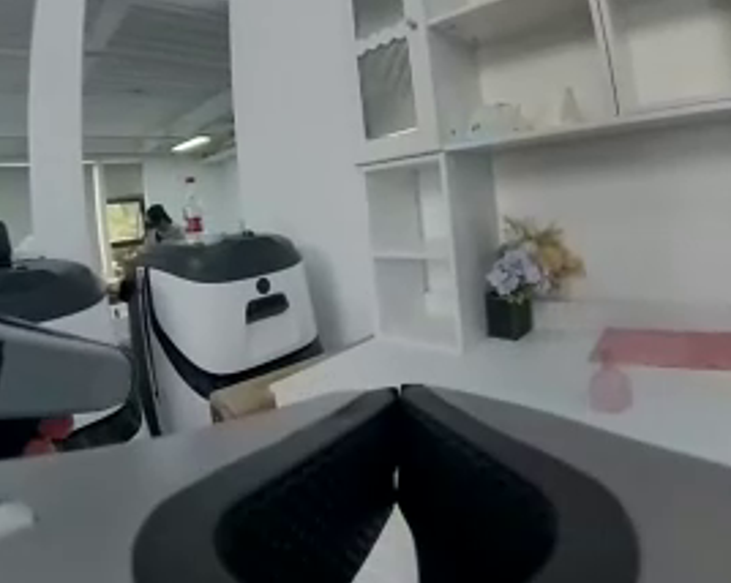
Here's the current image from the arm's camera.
Prompt: Is the camera more than 0.65 m away from the spot at (77,58)? Write 1 for yes and 0 for no.
Response: 1

Prompt: Estimate the camera's range to the spot at (55,53). Roughly is fine.
Response: 1.3 m

Prompt: Which is the more faraway one, the spot at (211,388) or the spot at (519,96)?
Response: the spot at (211,388)

Prompt: What's the range from the camera to the spot at (664,401)? Roughly is fine.
Response: 0.6 m

